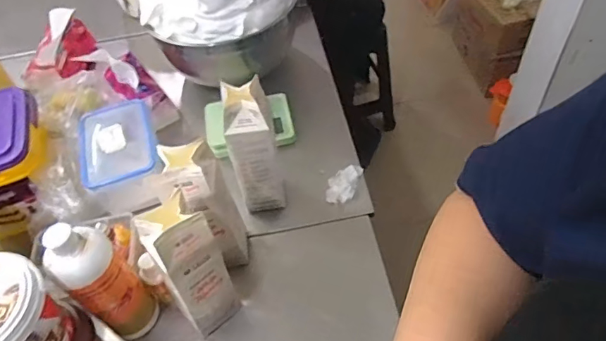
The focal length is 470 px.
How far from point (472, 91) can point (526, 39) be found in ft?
1.026

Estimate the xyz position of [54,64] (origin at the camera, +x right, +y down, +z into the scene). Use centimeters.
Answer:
(-55.2, -23.6, 105.1)

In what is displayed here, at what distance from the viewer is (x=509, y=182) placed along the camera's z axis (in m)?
0.367

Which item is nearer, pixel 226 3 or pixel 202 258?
pixel 202 258

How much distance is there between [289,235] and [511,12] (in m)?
1.388

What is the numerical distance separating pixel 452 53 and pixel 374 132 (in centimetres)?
62.9

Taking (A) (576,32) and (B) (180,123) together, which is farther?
(A) (576,32)

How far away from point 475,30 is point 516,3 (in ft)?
0.575

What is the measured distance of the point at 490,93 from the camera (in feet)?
5.995

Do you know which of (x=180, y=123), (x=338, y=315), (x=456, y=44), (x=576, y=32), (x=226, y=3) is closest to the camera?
(x=338, y=315)

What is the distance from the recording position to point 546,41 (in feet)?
5.404

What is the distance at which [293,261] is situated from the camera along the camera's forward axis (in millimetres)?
808

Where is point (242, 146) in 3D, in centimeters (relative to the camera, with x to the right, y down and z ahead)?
(-9.3, -3.7, 73.4)

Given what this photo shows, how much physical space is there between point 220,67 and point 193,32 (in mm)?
111

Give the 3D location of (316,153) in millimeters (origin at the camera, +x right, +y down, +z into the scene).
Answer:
(26, -33, 929)

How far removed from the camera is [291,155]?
92.3 cm

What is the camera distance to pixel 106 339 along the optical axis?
73.4 centimetres

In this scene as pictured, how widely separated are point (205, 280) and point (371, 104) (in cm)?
134.5

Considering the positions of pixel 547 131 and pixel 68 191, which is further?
pixel 68 191

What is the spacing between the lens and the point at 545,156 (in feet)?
1.116

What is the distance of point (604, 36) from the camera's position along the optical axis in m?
1.348

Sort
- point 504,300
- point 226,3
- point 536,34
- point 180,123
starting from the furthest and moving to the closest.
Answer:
point 536,34 > point 180,123 > point 226,3 > point 504,300

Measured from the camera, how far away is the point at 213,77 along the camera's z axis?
3.288ft
